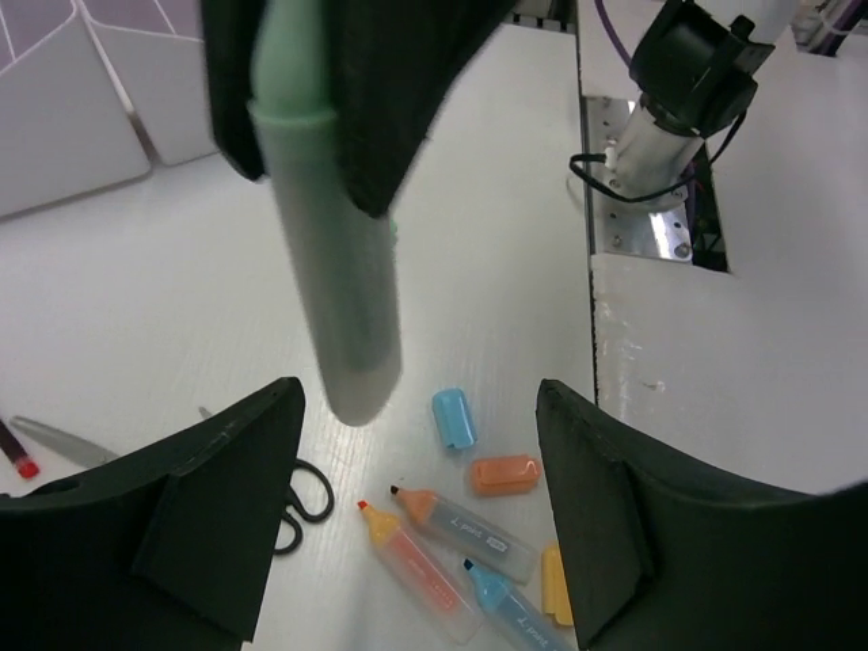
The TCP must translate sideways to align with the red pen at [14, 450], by 26.3cm to the left.
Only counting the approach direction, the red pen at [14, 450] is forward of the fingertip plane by 7.0cm.
